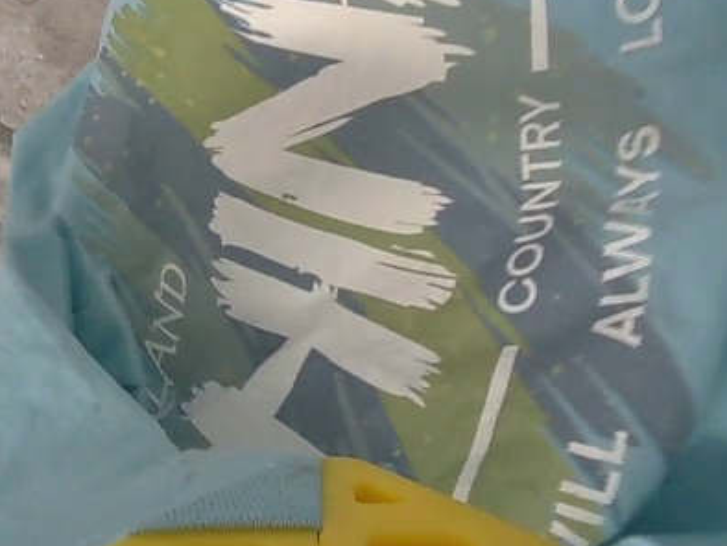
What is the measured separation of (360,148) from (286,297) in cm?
5.9

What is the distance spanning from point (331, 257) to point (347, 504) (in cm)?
17.4

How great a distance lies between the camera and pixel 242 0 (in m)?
0.268

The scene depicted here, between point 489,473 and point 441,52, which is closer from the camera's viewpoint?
point 489,473

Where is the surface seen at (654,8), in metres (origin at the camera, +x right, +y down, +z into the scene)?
(0.085, -0.078, 0.212)

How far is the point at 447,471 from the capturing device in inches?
8.83

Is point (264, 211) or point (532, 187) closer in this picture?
point (532, 187)

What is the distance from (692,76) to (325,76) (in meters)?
0.118

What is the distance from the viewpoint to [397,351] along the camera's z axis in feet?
0.785

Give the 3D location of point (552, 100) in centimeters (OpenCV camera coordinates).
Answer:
(5.8, -5.4, 22.4)

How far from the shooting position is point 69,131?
0.963 ft

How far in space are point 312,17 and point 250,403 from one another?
14.2 cm

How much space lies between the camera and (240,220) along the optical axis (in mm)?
265

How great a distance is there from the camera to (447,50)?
0.785ft

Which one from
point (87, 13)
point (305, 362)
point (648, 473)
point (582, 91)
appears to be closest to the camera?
point (648, 473)

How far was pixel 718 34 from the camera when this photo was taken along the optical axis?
0.666 ft

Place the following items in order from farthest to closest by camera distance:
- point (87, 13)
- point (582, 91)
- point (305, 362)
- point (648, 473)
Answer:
point (87, 13) > point (305, 362) > point (582, 91) > point (648, 473)

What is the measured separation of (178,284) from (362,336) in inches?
3.07

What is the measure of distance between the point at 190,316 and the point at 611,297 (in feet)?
0.488

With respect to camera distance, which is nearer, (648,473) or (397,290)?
(648,473)

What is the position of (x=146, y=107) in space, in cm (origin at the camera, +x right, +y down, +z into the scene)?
(-8.7, -6.6, 27.9)

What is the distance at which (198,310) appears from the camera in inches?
10.63

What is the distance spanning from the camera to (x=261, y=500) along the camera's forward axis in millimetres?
81
